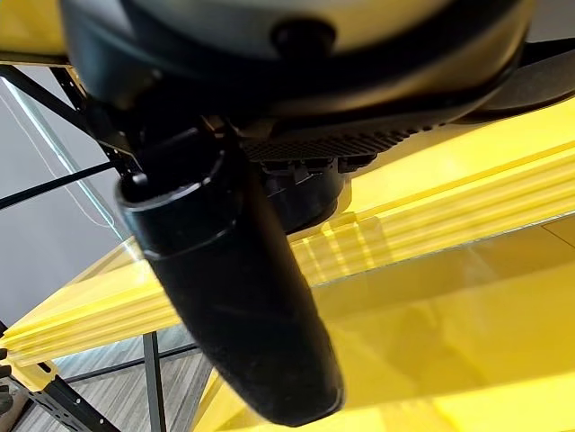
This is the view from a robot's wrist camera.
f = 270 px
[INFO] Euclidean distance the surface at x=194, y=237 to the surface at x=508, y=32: 6.7 cm
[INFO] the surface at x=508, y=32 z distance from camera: 4.7 cm
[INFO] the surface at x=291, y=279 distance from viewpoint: 6.4 cm
